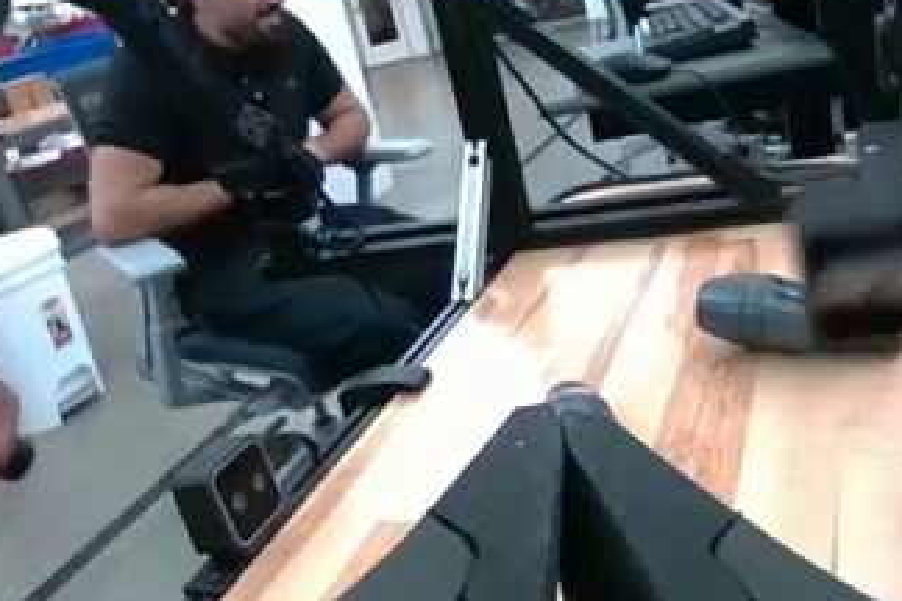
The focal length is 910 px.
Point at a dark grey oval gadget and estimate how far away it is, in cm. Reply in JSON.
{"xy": [753, 313], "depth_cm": 51.4}
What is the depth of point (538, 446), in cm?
8.8
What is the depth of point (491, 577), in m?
0.06
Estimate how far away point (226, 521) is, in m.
0.43
